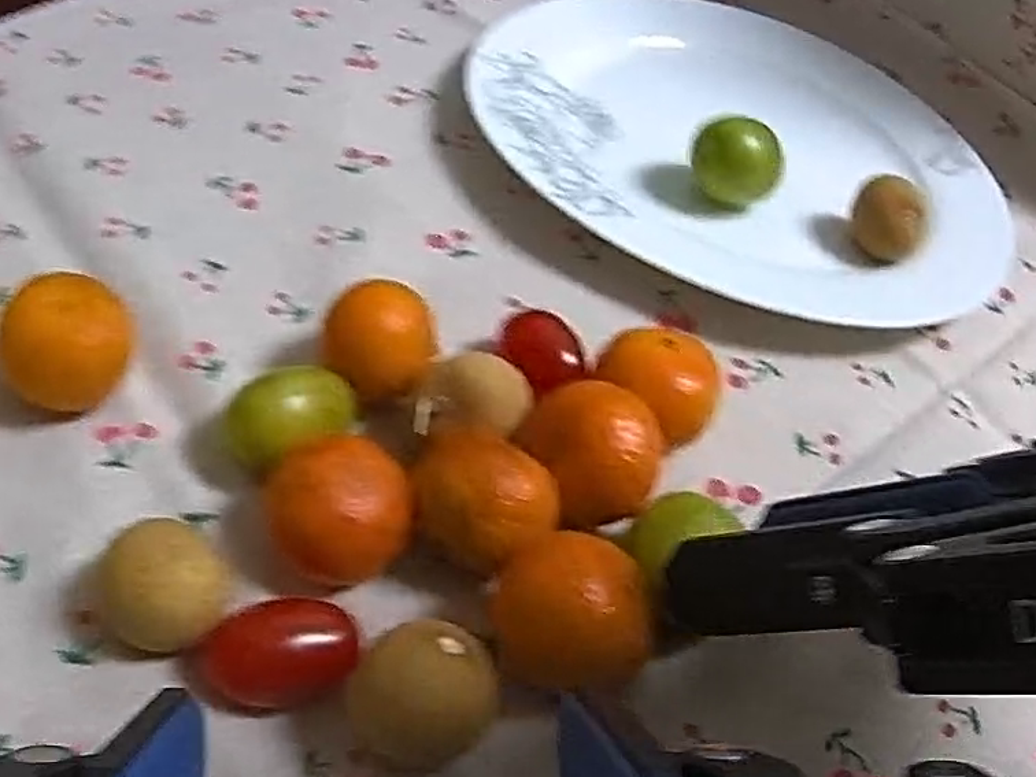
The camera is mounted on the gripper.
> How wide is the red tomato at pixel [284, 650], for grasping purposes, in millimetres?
22
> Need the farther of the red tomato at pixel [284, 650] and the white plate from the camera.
white plate
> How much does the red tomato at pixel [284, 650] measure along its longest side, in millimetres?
32
